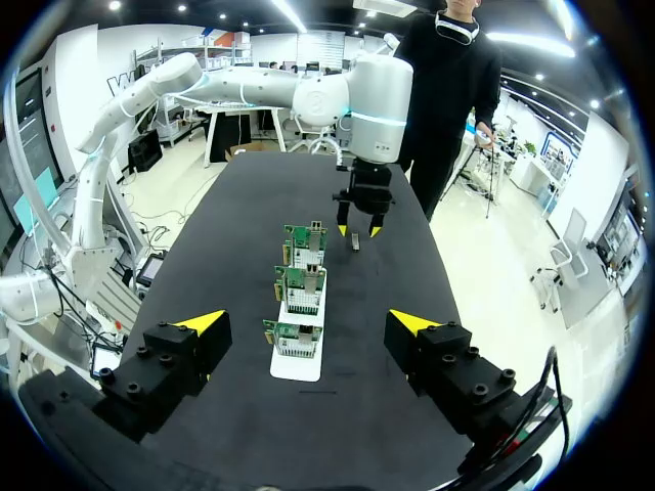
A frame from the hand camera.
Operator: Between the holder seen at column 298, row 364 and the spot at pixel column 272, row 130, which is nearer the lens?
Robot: holder seen at column 298, row 364
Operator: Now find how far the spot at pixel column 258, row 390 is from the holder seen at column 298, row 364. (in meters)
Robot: 0.080
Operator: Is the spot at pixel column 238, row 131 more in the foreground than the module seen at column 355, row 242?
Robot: no
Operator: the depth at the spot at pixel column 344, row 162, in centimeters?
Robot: 77.0
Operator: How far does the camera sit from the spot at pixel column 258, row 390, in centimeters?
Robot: 27.2
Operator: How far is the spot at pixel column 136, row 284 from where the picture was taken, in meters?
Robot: 0.792
